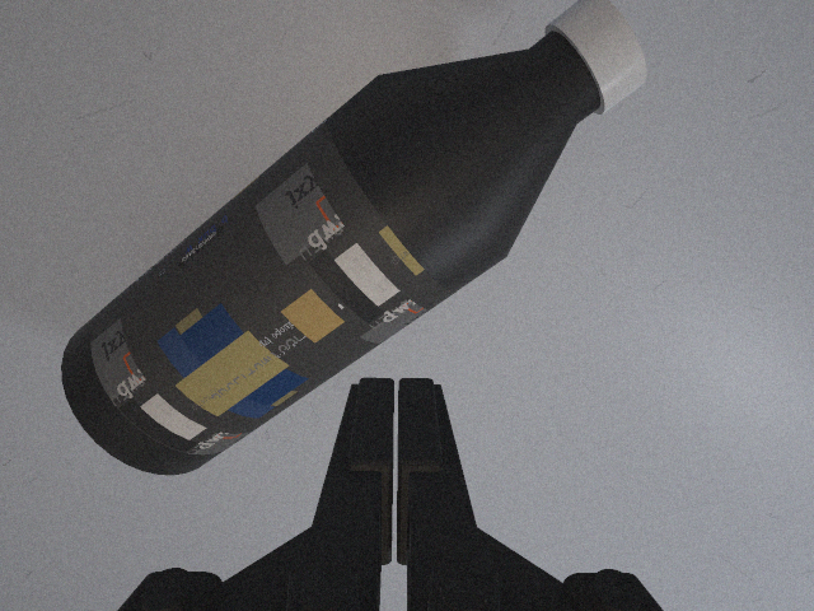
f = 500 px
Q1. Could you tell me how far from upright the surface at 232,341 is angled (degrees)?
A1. 81

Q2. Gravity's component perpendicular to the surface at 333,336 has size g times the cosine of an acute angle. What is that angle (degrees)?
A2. 21

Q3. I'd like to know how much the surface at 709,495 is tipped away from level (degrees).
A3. 0

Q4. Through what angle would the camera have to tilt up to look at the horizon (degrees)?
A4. 63

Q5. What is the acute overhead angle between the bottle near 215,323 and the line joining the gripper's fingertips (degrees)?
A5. 38

